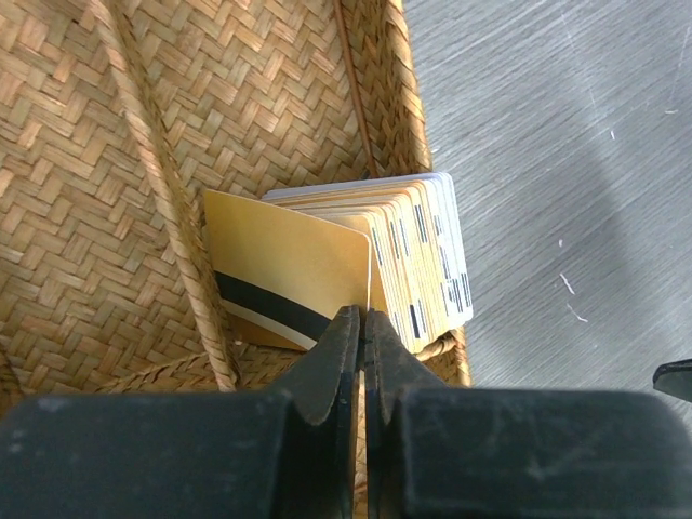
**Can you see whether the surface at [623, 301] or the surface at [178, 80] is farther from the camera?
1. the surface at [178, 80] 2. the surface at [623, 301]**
2

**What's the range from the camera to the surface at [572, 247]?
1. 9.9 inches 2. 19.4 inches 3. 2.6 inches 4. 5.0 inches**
1

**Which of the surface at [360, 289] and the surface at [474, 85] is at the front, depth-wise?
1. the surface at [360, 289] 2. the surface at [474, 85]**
1

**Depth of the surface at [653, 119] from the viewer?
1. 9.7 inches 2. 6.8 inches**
1

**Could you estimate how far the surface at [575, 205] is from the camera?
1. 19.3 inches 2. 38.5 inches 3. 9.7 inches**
3

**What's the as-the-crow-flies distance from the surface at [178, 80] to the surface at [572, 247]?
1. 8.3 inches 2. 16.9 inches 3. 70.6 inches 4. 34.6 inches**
1

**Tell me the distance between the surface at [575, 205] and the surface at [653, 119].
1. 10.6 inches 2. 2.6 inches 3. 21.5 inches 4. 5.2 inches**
2

